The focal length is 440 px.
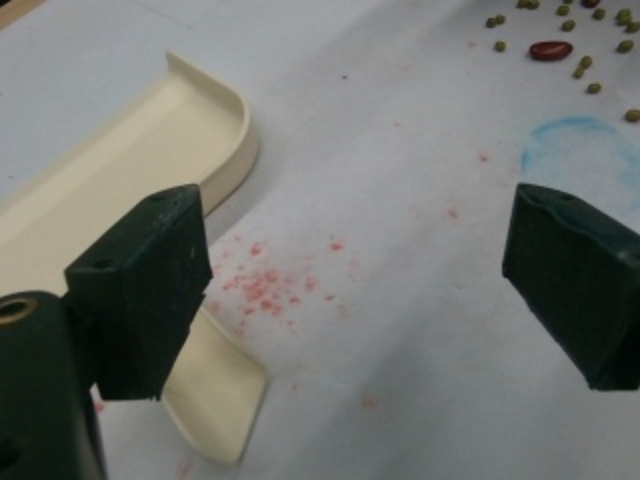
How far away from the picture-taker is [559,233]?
0.087m

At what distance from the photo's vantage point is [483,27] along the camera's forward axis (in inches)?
8.34

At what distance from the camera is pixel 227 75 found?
0.786ft

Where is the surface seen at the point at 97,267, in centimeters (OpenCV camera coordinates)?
(-3.8, 0.5, 7.5)

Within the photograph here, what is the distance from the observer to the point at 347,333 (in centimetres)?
14.8

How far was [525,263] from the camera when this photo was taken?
100mm

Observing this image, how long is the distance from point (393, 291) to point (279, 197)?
0.215 feet

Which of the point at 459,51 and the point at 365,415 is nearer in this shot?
the point at 365,415

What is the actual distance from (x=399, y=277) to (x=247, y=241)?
6.4 cm

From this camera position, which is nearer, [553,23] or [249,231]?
[249,231]

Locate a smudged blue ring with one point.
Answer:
[593, 163]

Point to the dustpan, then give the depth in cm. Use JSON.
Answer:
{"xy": [61, 213], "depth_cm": 21.0}

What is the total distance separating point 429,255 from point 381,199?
3.2cm

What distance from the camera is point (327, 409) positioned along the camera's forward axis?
137mm

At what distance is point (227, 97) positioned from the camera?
0.682 ft

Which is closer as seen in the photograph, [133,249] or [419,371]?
[133,249]

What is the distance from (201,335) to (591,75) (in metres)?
0.192

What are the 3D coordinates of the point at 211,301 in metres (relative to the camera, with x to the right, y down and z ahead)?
(-0.041, 0.023, 0.167)

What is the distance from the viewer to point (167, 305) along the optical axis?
0.286 feet
